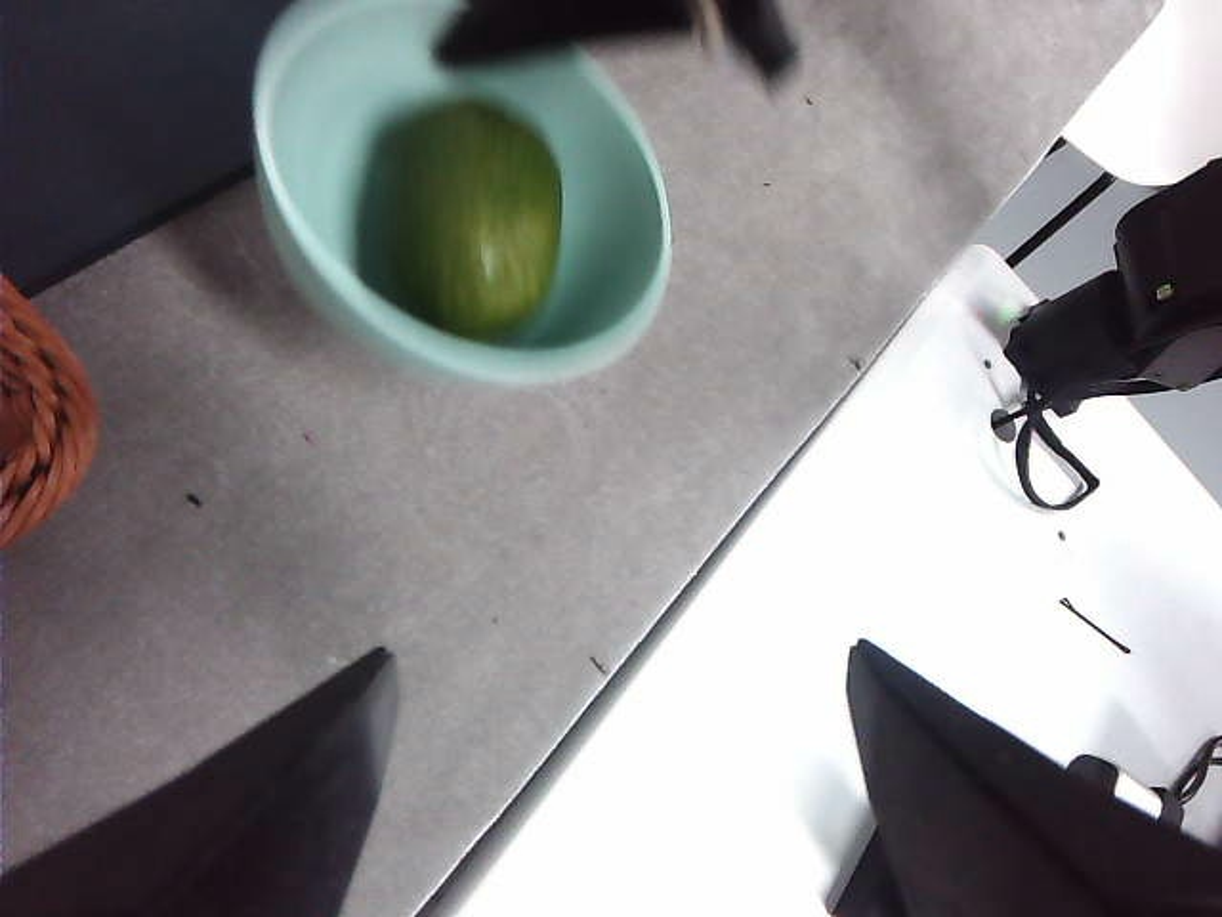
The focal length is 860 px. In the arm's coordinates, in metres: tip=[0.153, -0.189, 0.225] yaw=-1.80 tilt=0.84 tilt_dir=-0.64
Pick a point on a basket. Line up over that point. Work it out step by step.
Basket: at (35, 409)
Spot straight below the gripper: (386, 759)
Offset right in the image ≈ -0.112 m
Offset up in the image ≈ 0.082 m
Image right, in the arm's axes = (cos(yaw), sin(yaw)) = (cos(-1.80), sin(-1.80)) = (-0.227, -0.974)
Image up, in the arm's axes = (-sin(yaw), cos(yaw)) = (0.974, -0.227)
Move = offset right × image right + offset up × image up = -0.112 × (-0.227, -0.974) + 0.082 × (0.974, -0.227) = (0.105, 0.090) m
Goal = tip + move = (0.153, -0.189) + (0.105, 0.090) = (0.258, -0.099) m
Length of the move = √(0.105² + 0.090²) = 0.138 m
Lined up before moving (within 0.02 m)? 0.138 ≥ 0.02, so no
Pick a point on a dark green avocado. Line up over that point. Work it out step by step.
Dark green avocado: at (468, 218)
Spot straight below the gripper: (386, 759)
Offset right in the image ≈ -0.007 m (measured in the arm's xy plane; from this camera angle, the point appears right of the landing spot)
Offset up in the image ≈ 0.154 m
Image right, in the arm's axes = (cos(yaw), sin(yaw)) = (cos(-1.80), sin(-1.80)) = (-0.227, -0.974)
Image up, in the arm's axes = (-sin(yaw), cos(yaw)) = (0.974, -0.227)
Move = offset right × image right + offset up × image up = -0.007 × (-0.227, -0.974) + 0.154 × (0.974, -0.227) = (0.152, -0.028) m
Goal = tip + move = (0.153, -0.189) + (0.152, -0.028) = (0.305, -0.217) m
Length of the move = √(0.152² + (-0.028)²) = 0.155 m
Lined up before moving (within 0.02 m)? 0.155 ≥ 0.02, so no
